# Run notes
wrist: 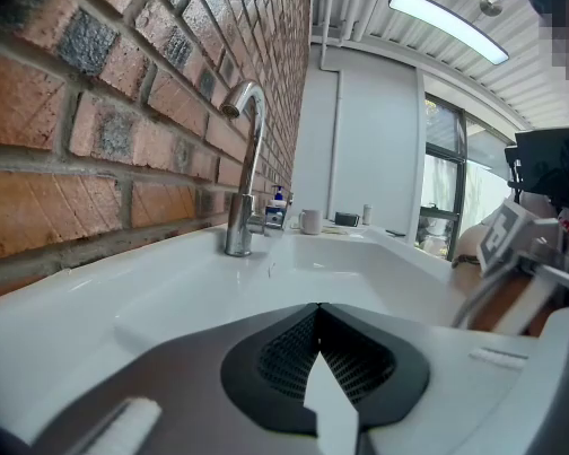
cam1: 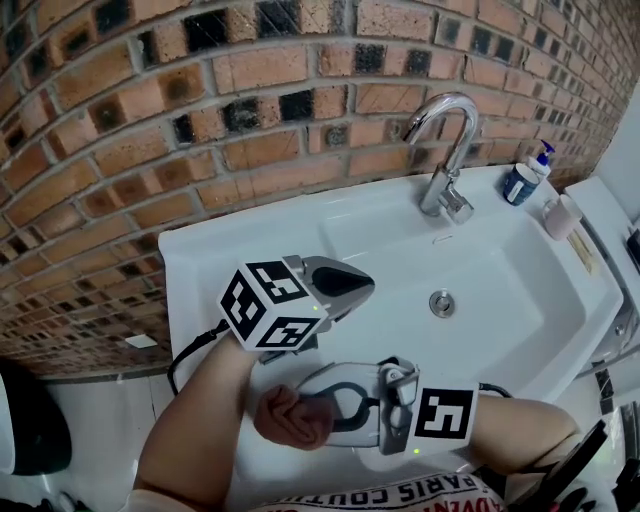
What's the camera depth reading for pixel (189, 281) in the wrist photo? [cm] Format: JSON {"answer_cm": 19.1}
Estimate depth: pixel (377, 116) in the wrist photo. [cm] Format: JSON {"answer_cm": 118.7}
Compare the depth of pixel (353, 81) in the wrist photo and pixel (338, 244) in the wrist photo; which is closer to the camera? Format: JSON {"answer": "pixel (338, 244) in the wrist photo"}
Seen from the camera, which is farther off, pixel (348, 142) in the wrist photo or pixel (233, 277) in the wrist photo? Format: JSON {"answer": "pixel (348, 142) in the wrist photo"}
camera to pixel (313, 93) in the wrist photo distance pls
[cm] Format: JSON {"answer_cm": 125.5}
